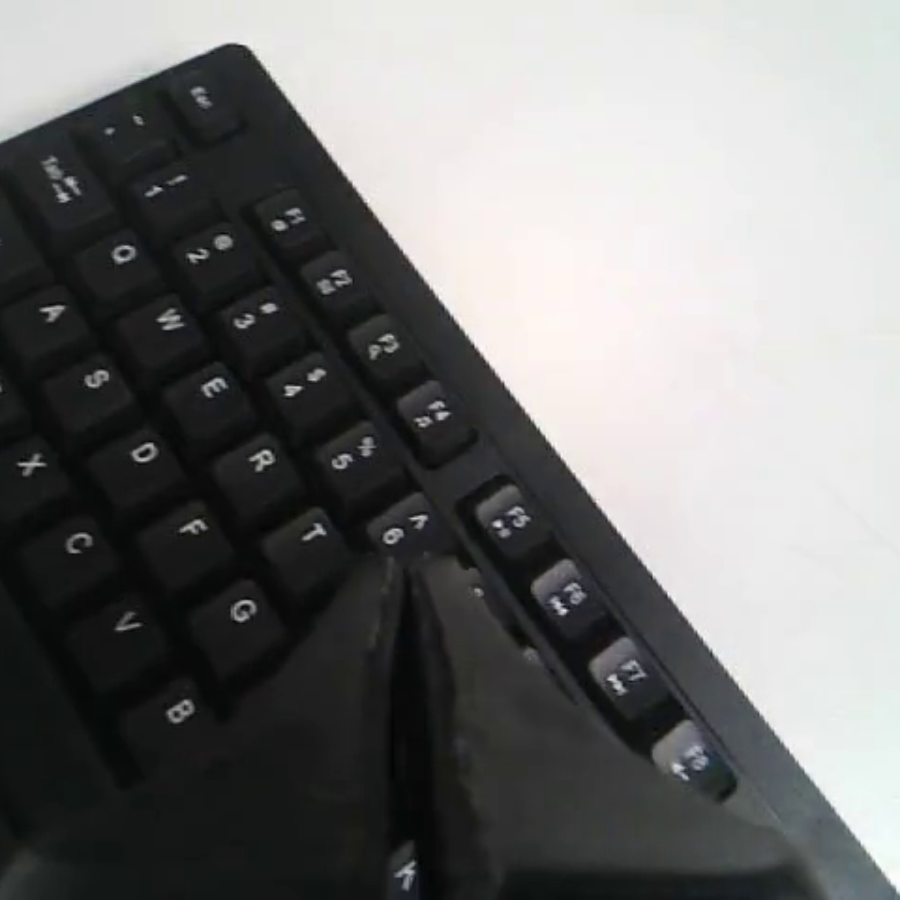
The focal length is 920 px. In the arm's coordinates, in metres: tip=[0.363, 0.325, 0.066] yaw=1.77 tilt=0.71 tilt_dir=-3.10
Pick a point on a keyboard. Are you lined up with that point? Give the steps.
Keyboard: pixel (128, 379)
Going straight down, the gripper lands at: (339, 698)
Error right in the image ~ -0.049 m
Error up in the image ~ 0.063 m
Image right, in the arm's axes = (cos(yaw), sin(yaw)) = (cos(1.77), sin(1.77)) = (-0.198, 0.980)
Image up, in the arm's axes = (-sin(yaw), cos(yaw)) = (-0.980, -0.198)
Move = error right * image right + error up * image up = -0.049 * (-0.198, 0.980) + 0.063 * (-0.980, -0.198) = (-0.052, -0.060) m
Goal = tip + move = (0.363, 0.325) + (-0.052, -0.060) = (0.311, 0.265) m
Distance to move = sqrt((-0.052)**2 + (-0.060)**2) = 0.079 m
Lined up (within 0.02 m)? 0.079 >= 0.02, so no
